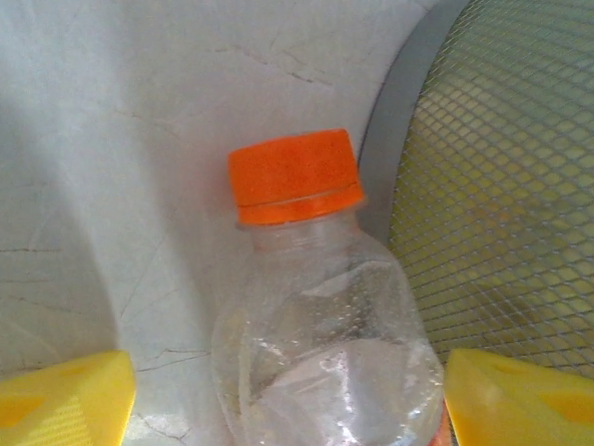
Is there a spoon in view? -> No
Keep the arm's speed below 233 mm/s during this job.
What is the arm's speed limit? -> 233 mm/s
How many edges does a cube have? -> 12 edges
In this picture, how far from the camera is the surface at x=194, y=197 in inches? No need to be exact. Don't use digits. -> four inches
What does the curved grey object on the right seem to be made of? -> Metal wire mesh
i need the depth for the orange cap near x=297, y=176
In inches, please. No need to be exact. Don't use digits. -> three inches
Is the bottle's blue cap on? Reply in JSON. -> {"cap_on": true, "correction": "the cap is orange, not blue"}
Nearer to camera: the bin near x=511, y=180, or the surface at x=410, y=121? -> the bin near x=511, y=180
